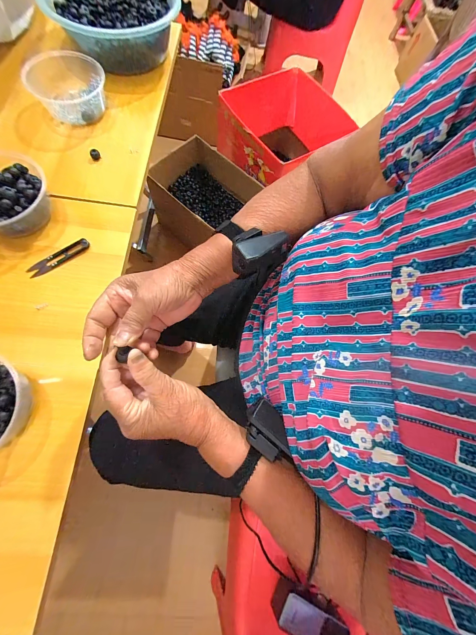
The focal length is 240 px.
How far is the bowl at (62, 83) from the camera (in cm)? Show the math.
Opposite edges: (21, 79), (105, 79)
True size ≈ 16.7 cm
Size in the image = 105 - 21 = 84 px
Depth = focal length × true size / size in the image = 240 × 16.7 / 84 = 47.7 cm
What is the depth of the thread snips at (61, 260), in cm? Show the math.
Opposite edges: (31, 275), (89, 243)
True size ≈ 11.1 cm
Size in the image = √((89 - 31)² + (275 - 243)²) = 66 px
Depth = focal length × true size / size in the image = 240 × 11.1 / 66 = 40.4 cm
